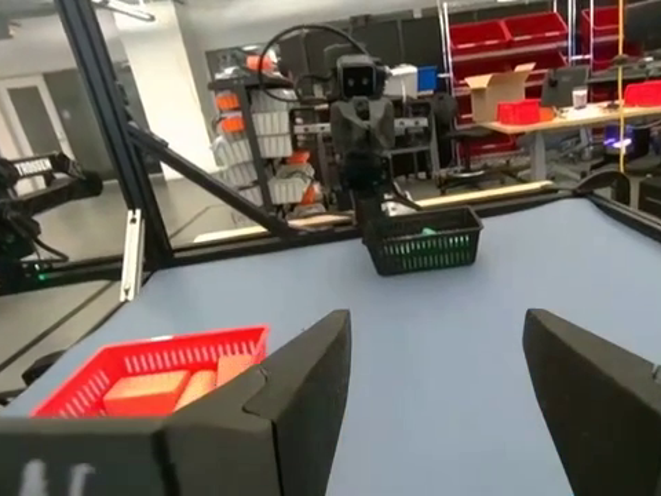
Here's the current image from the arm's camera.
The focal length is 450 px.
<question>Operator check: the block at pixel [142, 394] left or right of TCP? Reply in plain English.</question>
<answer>My answer: left.</answer>
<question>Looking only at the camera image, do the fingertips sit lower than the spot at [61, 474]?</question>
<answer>No.</answer>
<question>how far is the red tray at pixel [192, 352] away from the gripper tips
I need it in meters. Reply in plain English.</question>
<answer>Something like 0.325 m.</answer>
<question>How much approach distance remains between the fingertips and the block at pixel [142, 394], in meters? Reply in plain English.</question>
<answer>It's 0.183 m.</answer>
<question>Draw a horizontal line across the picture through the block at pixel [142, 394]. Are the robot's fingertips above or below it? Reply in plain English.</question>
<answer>In the picture, the robot's fingertips are above the block at pixel [142, 394].</answer>
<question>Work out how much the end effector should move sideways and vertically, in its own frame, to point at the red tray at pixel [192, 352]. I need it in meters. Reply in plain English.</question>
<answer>Go 0.180 m left and 0.155 m down.</answer>
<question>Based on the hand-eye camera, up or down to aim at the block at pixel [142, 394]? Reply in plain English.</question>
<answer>I'd say down.</answer>
